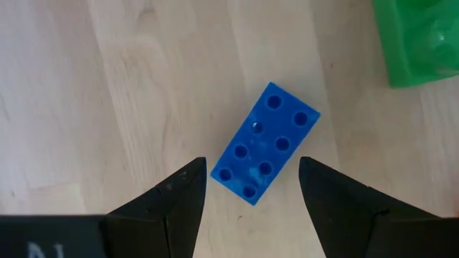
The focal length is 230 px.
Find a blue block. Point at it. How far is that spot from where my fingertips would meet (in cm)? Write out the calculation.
Where the fingertips would meet: pixel (253, 171), depth ~ 11.0 cm
Blue block: pixel (280, 122), depth ~ 11.8 cm
Forward = object depth - fingertip depth = 11.8 - 11.0 = 0.8 cm
Right of the fingertips ~ 1.4 cm
Down from the fingertips ~ -2.4 cm
Straight-line distance = sqrt(forward**2 + right**2 + down**2) = sqrt(0.8**2 + 1.4**2 + (-2.4)**2) = 2.9 cm
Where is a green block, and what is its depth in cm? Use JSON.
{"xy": [418, 22], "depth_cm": 9.8}
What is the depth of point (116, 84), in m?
0.15
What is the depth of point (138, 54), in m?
0.15
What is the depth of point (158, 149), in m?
0.15
